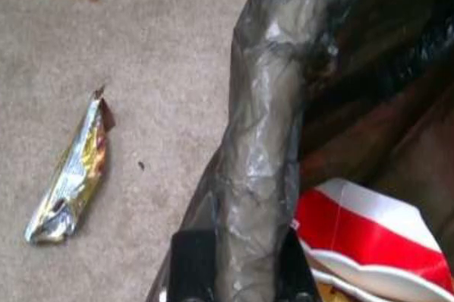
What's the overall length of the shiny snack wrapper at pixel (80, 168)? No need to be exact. Around 19 centimeters
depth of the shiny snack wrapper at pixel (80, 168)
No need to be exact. Around 48 centimeters
